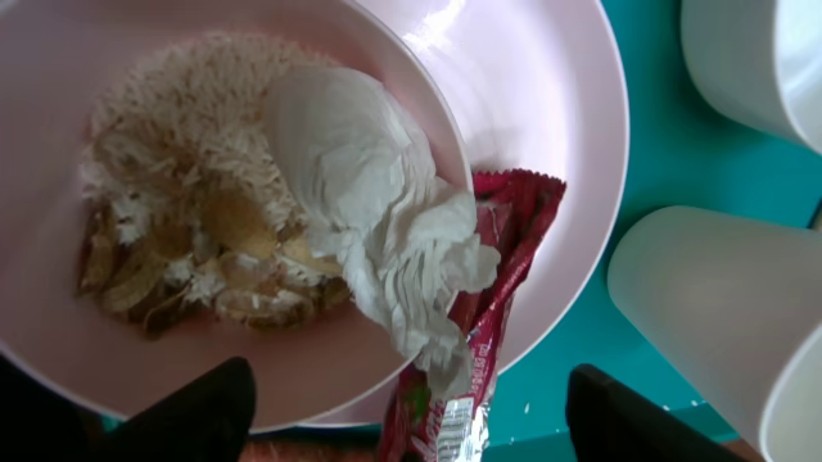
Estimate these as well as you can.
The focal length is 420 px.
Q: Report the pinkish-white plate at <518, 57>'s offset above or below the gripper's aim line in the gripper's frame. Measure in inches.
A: Up by 2.5 inches.
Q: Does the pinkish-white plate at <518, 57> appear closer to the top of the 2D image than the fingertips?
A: Yes.
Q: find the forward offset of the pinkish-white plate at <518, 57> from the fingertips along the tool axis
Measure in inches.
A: 3.4 inches.
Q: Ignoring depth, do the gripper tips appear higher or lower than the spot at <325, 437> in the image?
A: Higher.
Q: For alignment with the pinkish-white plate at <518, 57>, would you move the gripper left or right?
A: Right.
